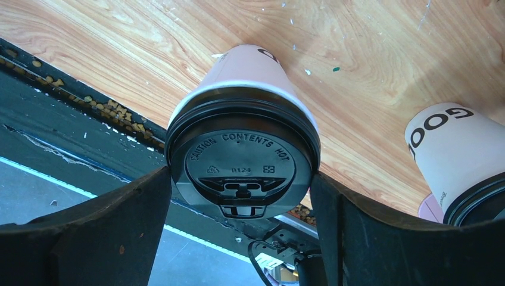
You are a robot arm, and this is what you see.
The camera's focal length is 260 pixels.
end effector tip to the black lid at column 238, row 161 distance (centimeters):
2.3
